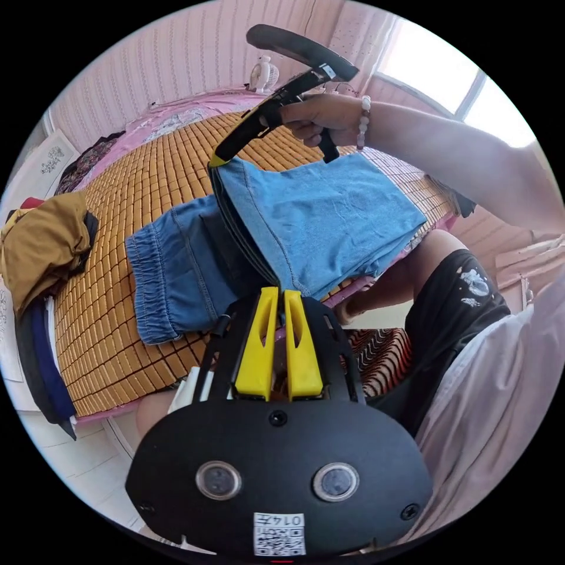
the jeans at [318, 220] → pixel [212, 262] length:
18.0 cm
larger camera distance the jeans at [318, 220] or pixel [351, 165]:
Pixel [351, 165]
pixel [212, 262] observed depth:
21.0 cm
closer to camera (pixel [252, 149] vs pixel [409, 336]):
Pixel [409, 336]
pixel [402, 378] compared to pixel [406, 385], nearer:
Pixel [406, 385]
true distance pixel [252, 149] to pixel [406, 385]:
58.6 cm
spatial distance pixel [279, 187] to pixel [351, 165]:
22.9 cm
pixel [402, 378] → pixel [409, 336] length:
8.6 cm
